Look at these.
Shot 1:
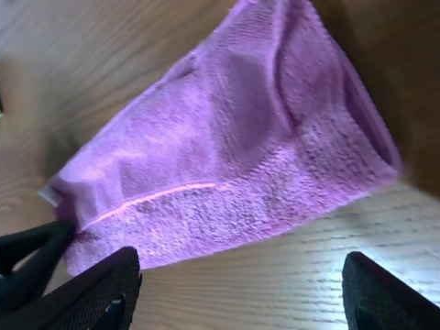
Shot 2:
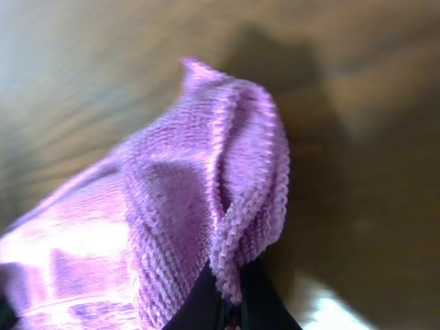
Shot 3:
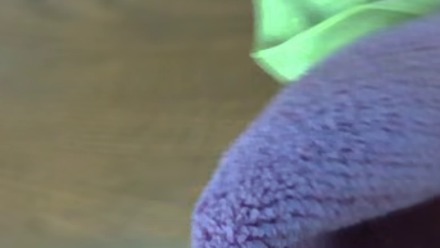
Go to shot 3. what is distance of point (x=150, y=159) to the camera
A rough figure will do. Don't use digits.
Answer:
three hundred eighty-four millimetres
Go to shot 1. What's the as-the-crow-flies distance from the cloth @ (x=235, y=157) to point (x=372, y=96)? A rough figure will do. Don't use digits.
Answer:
sixty-six millimetres
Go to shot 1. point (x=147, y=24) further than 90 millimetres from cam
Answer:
yes
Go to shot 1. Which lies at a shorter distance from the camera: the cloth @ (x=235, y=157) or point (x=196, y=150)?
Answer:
the cloth @ (x=235, y=157)
